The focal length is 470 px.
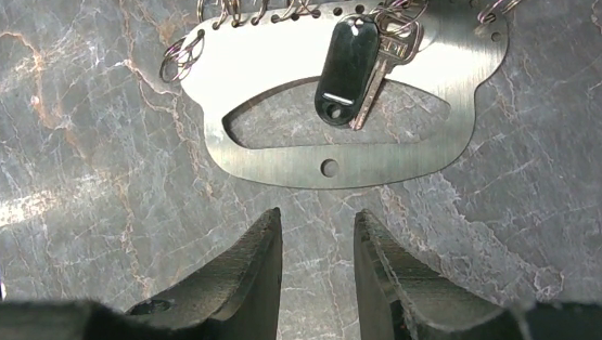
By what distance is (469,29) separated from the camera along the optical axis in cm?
19.2

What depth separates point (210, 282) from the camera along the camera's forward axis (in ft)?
0.293

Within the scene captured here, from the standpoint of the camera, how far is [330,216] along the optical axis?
8.16 inches

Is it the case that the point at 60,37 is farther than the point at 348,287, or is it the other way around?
the point at 60,37

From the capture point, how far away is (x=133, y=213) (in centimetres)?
24.3

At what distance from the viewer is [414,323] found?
0.060 metres

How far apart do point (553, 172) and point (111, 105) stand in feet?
0.709

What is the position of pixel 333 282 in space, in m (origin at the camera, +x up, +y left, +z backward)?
(-0.049, -0.014, -0.204)

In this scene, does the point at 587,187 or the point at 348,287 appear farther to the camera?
the point at 348,287

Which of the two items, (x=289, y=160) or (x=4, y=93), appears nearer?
(x=289, y=160)

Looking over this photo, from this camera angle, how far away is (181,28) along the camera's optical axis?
0.242 m

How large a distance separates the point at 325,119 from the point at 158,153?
0.090m

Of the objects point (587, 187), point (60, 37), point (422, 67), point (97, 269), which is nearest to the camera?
point (587, 187)

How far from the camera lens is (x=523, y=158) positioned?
0.182 meters

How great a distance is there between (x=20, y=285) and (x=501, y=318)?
291mm

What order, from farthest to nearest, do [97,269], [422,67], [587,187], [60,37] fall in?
[60,37]
[97,269]
[422,67]
[587,187]

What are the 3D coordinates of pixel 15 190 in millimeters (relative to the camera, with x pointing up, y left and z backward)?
(-11, 161, -272)

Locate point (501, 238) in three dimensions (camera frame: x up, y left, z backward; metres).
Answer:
(-0.027, -0.080, -0.182)

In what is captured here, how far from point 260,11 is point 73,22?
117 millimetres

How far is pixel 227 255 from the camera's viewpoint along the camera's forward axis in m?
0.105

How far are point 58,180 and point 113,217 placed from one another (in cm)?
4.3

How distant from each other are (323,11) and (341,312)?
135 mm

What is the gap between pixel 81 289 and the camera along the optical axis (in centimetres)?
25.0
